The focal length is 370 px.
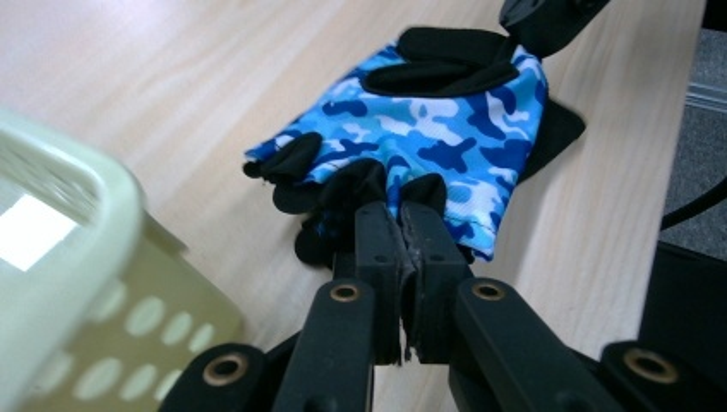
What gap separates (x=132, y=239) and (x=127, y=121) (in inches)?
6.62

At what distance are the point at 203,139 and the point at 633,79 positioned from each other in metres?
0.21

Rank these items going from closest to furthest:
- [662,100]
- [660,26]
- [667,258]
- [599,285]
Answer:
[599,285], [662,100], [660,26], [667,258]

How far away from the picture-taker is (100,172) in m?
0.07

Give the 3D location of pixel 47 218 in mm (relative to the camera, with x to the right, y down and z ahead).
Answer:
(-145, 6, 170)

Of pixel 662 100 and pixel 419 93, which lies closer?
pixel 419 93

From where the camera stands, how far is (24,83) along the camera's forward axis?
0.731 ft

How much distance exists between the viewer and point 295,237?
14.6 cm

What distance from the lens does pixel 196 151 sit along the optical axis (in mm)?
183

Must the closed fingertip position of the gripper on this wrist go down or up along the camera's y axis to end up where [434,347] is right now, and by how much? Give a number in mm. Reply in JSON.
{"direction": "down", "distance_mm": 20}

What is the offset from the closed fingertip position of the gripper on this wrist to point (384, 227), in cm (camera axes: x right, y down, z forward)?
(-0.5, -0.3, -2.7)

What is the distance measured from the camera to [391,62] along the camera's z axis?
149mm

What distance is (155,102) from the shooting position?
0.20 meters

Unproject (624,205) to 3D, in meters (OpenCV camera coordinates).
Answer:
(0.105, 0.000, 0.148)

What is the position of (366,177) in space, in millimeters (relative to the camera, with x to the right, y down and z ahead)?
(1, -8, 102)

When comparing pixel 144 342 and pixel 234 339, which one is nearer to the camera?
pixel 144 342

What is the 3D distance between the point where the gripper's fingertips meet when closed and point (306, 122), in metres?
0.05

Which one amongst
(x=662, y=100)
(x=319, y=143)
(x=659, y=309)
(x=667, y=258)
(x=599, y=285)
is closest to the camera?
(x=319, y=143)

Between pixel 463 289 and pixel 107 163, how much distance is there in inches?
2.84

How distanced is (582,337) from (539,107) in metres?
0.08

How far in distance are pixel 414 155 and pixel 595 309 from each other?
0.09 m

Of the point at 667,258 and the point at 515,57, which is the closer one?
the point at 515,57

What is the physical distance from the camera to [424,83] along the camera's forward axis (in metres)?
0.13

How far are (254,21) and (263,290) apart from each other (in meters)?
0.18

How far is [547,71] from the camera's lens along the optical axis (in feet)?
0.62

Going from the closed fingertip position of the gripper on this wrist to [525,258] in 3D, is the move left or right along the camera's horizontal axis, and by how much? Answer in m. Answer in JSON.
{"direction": "right", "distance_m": 0.052}

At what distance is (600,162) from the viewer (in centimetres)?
15.9
